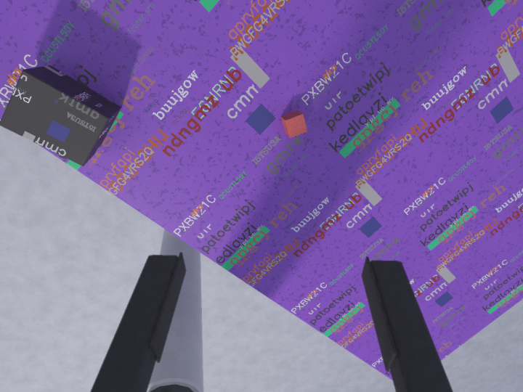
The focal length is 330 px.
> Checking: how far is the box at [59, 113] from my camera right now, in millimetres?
242 millimetres
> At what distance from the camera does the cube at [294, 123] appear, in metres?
0.310 metres
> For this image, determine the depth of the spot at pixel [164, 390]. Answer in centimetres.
41.7 centimetres
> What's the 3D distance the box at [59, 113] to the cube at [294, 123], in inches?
7.6 inches
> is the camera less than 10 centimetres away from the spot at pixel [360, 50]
no
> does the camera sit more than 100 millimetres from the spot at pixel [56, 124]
yes
